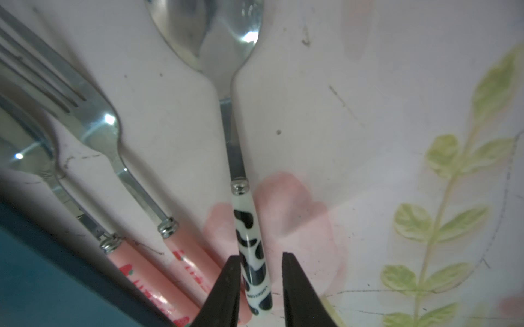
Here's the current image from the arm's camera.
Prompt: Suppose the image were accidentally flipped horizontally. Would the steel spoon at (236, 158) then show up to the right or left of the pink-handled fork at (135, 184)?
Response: left

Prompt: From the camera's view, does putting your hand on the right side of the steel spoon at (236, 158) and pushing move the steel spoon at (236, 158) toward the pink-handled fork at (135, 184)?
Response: yes

